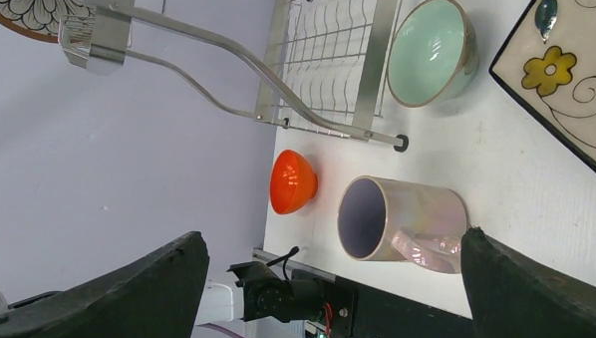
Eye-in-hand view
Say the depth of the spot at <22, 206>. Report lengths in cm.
79.5 cm
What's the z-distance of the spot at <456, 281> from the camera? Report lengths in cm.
45.2 cm
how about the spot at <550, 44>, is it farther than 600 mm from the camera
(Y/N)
N
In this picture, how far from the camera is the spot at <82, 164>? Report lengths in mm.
833 mm
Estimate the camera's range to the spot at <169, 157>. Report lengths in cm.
89.8 cm
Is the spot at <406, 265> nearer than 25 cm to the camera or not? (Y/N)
N
